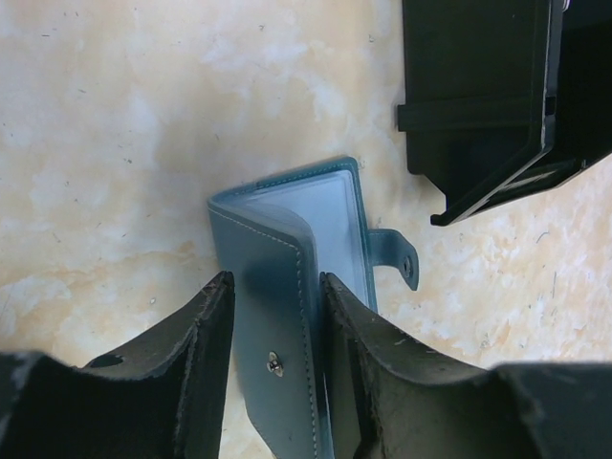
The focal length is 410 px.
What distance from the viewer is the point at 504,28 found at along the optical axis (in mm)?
173

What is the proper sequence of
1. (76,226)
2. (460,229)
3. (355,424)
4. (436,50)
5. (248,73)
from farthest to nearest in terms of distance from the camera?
(460,229), (436,50), (248,73), (76,226), (355,424)

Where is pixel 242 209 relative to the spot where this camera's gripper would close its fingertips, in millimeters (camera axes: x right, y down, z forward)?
(-15, -27, 17)

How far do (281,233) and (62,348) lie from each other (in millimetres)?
96

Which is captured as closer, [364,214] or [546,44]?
[546,44]

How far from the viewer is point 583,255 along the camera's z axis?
15.57 inches

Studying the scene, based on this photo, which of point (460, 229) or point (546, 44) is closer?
point (546, 44)

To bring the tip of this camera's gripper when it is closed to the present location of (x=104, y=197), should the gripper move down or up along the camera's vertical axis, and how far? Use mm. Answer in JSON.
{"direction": "up", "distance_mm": 31}

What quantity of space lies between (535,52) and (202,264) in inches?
6.17

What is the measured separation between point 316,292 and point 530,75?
4.76 inches

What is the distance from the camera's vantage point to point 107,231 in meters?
0.151

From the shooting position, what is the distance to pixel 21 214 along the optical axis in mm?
134

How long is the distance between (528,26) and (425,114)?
2.29 inches

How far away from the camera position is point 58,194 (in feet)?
0.459

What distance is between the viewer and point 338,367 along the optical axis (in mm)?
103

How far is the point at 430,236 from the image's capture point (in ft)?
0.864

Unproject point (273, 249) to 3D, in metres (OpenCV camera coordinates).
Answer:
(-0.011, 0.006, 0.136)

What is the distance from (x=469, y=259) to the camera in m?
0.292

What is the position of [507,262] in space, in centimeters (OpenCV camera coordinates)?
(15.0, 2.5, 32.0)

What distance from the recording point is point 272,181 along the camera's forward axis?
7.49 inches

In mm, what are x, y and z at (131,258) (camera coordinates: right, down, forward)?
(-69, 12, 158)

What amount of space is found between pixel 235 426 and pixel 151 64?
0.168 m

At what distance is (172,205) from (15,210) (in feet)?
0.180

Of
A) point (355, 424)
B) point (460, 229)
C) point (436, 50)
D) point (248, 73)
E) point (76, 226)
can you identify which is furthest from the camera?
point (460, 229)

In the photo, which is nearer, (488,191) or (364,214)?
(488,191)

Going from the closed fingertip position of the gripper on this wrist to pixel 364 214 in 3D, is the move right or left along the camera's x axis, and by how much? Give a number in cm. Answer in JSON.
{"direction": "right", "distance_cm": 4.2}

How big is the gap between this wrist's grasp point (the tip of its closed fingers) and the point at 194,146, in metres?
0.066
